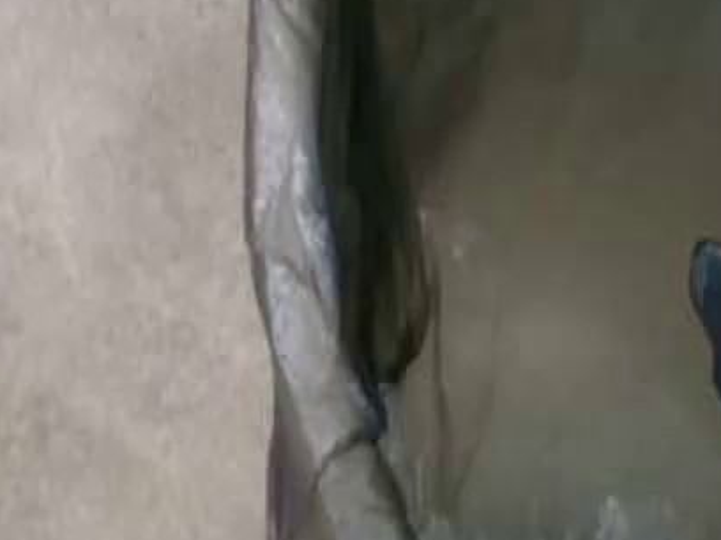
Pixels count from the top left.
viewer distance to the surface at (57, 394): 0.336 meters
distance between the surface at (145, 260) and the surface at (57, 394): 0.057 meters
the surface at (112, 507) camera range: 0.323 meters
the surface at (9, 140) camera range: 0.373 meters
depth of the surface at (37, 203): 0.364 meters
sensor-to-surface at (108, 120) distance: 0.384 meters
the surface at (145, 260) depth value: 0.362 meters
